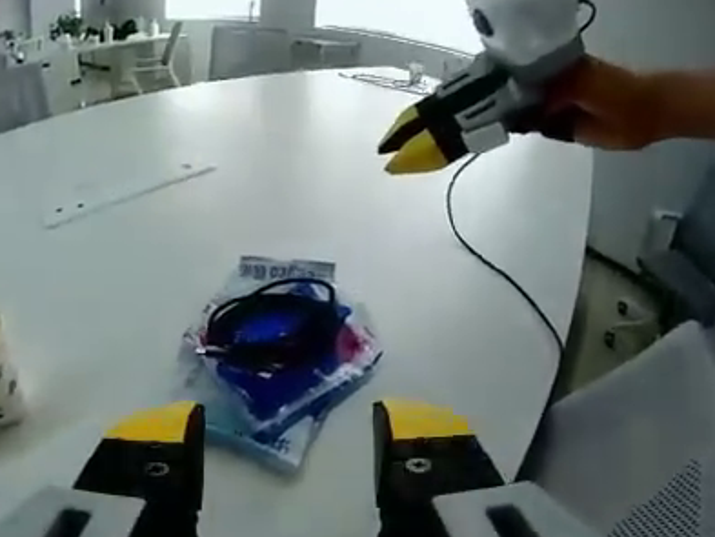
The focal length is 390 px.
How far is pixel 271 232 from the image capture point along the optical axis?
18.30 inches

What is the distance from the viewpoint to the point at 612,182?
198.1cm

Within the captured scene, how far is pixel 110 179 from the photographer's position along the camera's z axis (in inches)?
20.08

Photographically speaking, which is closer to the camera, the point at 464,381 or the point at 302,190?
the point at 464,381

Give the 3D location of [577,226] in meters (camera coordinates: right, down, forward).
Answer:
(0.424, -0.069, 0.641)

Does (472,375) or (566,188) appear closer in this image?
(472,375)

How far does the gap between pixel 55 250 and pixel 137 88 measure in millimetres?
2800

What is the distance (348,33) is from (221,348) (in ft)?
9.335

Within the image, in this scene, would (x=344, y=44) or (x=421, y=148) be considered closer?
(x=421, y=148)

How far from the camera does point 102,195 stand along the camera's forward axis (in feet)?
1.535

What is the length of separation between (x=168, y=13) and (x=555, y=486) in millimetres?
5069

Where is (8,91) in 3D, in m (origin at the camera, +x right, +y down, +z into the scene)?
(-0.974, -0.495, 0.656)

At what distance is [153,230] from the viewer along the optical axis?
424 mm

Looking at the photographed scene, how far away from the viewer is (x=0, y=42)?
2.692 metres

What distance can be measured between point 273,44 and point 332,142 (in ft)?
5.573

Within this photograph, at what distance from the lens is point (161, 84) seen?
8.214 feet

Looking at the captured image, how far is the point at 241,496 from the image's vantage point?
214 millimetres

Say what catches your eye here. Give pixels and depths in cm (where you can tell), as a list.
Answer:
- black cord (495,268)
- white round table (242,222): 47.2 cm
- grey mesh chair (643,459)
- long white power strip (128,192): 48.4 cm
